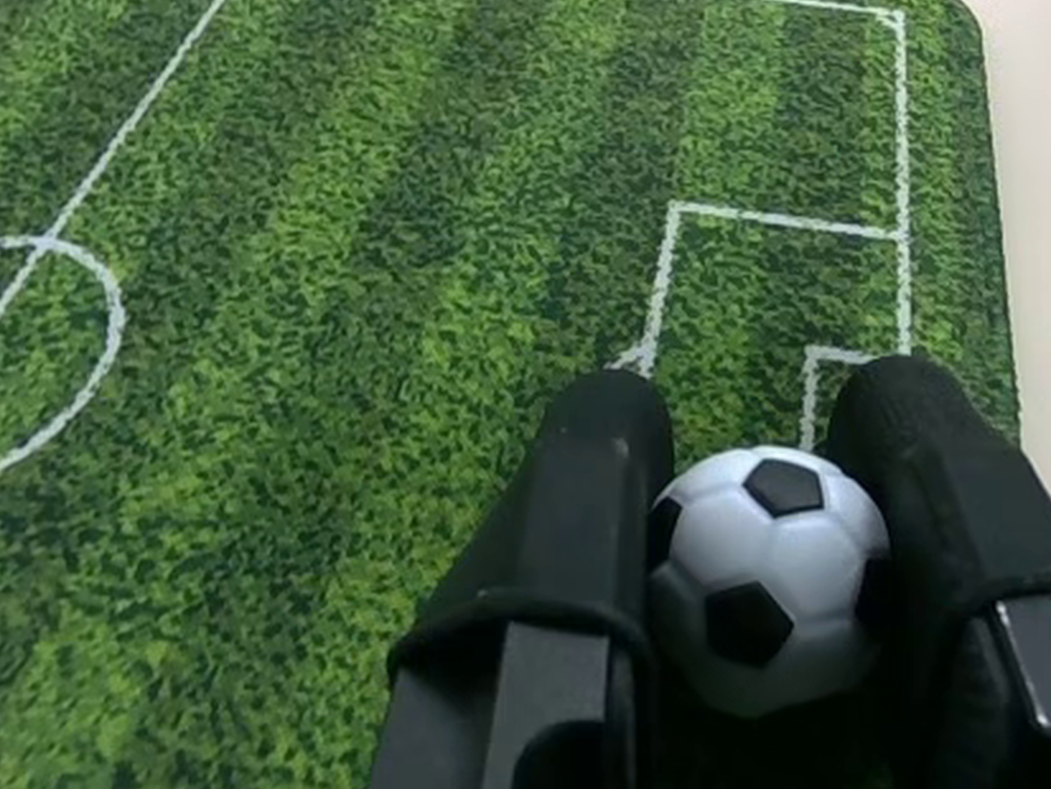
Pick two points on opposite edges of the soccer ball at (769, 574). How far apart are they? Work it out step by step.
Physical span: about 2.1 cm
Edges: (769, 446), (769, 713)
Span in pixels = 713 - 446 = 267 px
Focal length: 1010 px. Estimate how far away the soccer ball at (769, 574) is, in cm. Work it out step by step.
Depth = focal length * physical span / span in pixels = 1010 * 2.1 / 267 = 7.9 cm
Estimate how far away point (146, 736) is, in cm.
8.5
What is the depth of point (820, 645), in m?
0.07
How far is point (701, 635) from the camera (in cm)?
7.5
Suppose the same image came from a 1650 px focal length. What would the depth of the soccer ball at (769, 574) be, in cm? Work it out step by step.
Depth = focal length * physical span / span in pixels = 1650 * 2.1 / 267 = 13.0 cm
